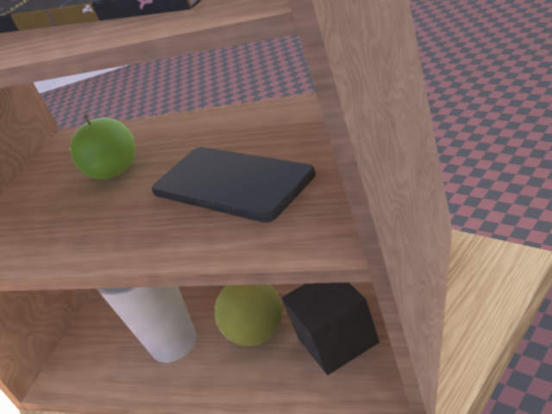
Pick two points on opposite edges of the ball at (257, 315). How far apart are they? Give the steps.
Actual size ≈ 6.3 cm
Edges: (215, 315), (281, 315)
Size in pixels = 281 − 215 = 66 px
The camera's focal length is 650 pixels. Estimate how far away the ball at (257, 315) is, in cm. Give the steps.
Depth = focal length × actual size ÷ size in pixels = 650 × 6.3 ÷ 66 = 62.0 cm
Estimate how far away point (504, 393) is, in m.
1.250
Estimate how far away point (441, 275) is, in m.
0.620
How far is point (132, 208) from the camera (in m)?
0.575
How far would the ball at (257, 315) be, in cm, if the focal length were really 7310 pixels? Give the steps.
Depth = focal length × actual size ÷ size in pixels = 7310 × 6.3 ÷ 66 = 697.8 cm
